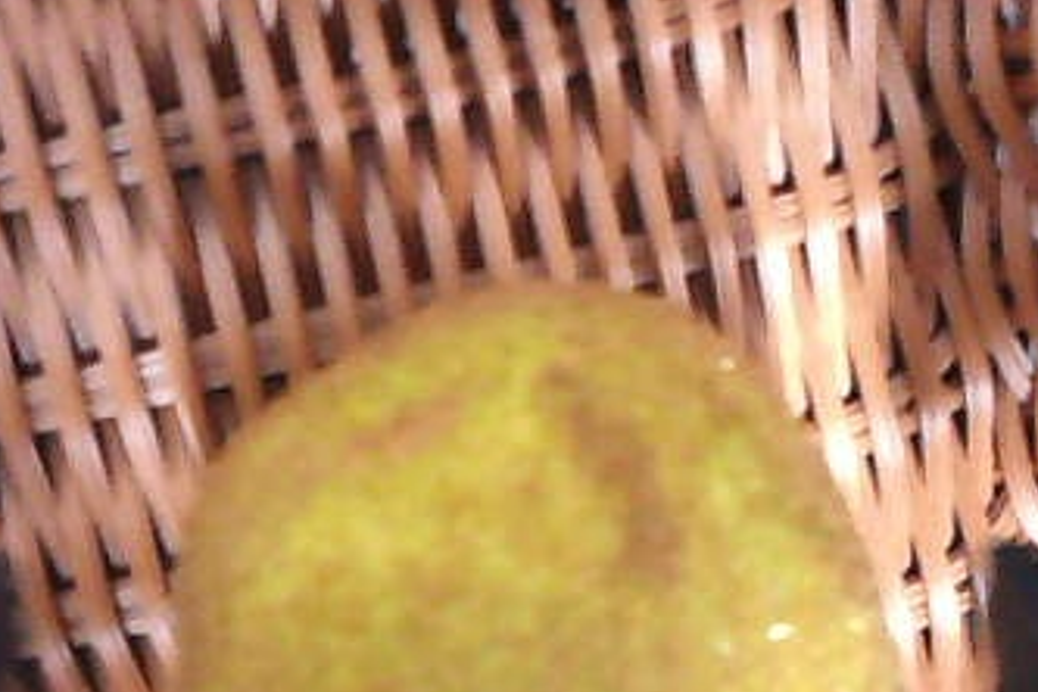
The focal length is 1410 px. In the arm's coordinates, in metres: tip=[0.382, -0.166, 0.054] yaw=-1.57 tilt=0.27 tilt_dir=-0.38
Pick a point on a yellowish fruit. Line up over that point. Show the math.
Yellowish fruit: at (543, 656)
Spot straight below the gripper: (515, 585)
Gap right in the picture ≈ -0.001 m
Gap up in the picture ≈ 0.005 m (measured parallel to the ground, though from here the point appears below the landing spot)
Picture right, in the arm's axes = (cos(yaw), sin(yaw)) = (cos(-1.57), sin(-1.57)) = (0.001, -1.000)
Picture up, in the arm's axes = (-sin(yaw), cos(yaw)) = (1.000, 0.001)
Move = gap right × picture right + gap up × picture up = -0.001 × (0.001, -1.000) + 0.005 × (1.000, 0.001) = (0.005, 0.001) m
Goal = tip + move = (0.382, -0.166) + (0.005, 0.001) = (0.387, -0.165) m
Length of the move = √(0.005² + 0.001²) = 0.005 m
Lined up to begin with (within 0.02 m)? 0.005 < 0.02, so yes
